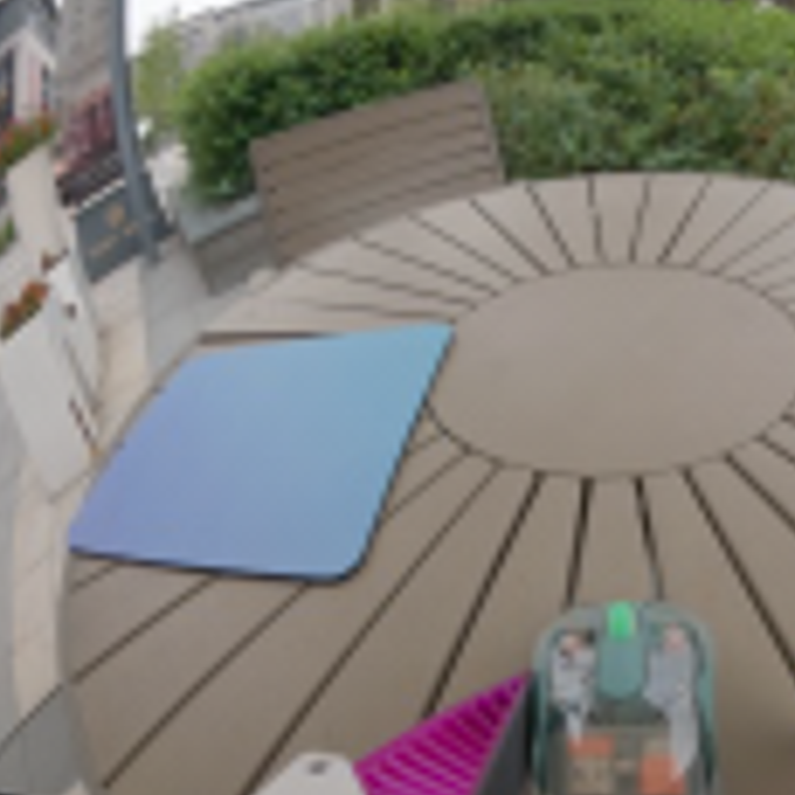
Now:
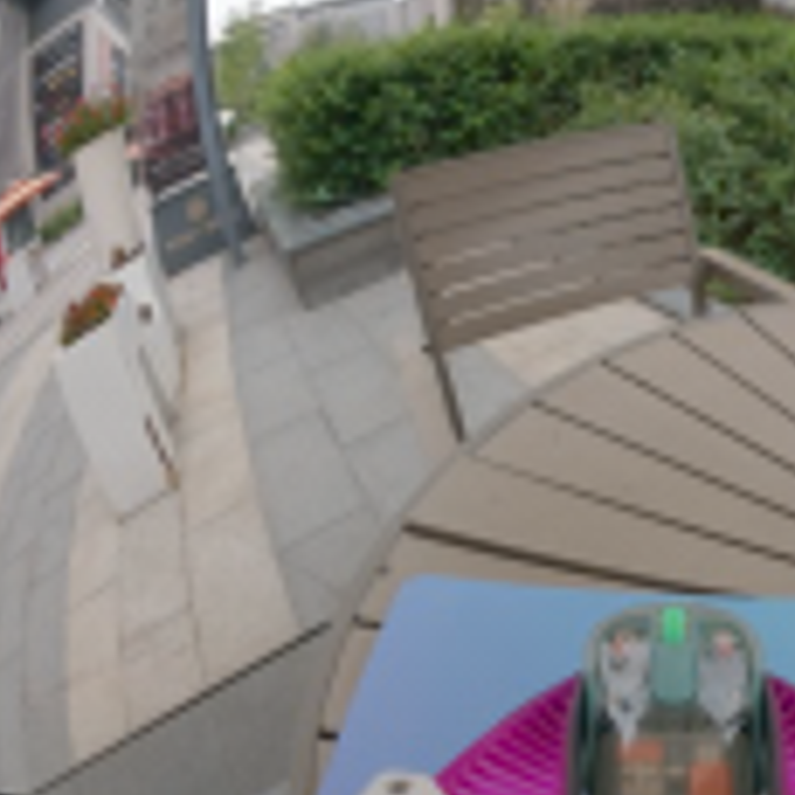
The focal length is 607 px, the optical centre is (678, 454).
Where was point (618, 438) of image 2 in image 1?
[337, 272]
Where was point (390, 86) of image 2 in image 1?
[286, 80]
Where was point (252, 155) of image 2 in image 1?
[168, 161]
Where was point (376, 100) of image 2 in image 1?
[273, 94]
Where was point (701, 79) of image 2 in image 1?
[570, 51]
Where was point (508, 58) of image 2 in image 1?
[396, 46]
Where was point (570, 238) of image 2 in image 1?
[392, 180]
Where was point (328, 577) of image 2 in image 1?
hidden
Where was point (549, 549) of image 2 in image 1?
[267, 331]
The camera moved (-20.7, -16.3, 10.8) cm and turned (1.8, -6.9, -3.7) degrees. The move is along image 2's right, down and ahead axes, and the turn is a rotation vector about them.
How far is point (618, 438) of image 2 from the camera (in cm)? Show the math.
In image 1: (337, 272)
Lens distortion: too large to triangulate
Depth by eye ≈ 41.8 cm
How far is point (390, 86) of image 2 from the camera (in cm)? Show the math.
In image 1: (286, 80)
Lens distortion: too large to triangulate
Depth by eye ≈ 236.1 cm
